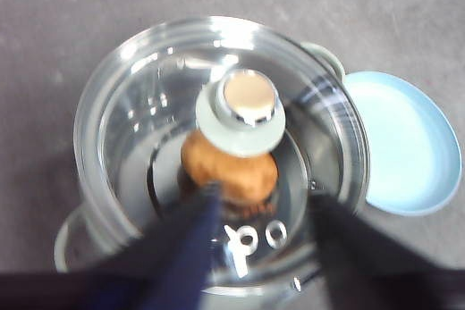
In the pointing direction, the distance still to close between the jaws and the potato is 7.2 inches.
The potato lies to the gripper's left.
The along-axis distance from the fingertips to the lid works out to 9.2 inches.
Horizontally, the lid is offset from the gripper to the left.
